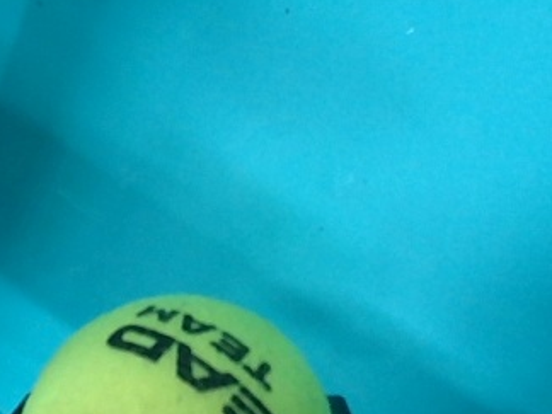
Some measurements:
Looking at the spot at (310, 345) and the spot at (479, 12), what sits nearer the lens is the spot at (479, 12).
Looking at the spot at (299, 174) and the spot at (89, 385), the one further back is the spot at (299, 174).
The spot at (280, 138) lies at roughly 19.6cm from the camera.
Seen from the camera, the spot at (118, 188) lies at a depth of 21.3cm.
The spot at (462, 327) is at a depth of 20.3cm.
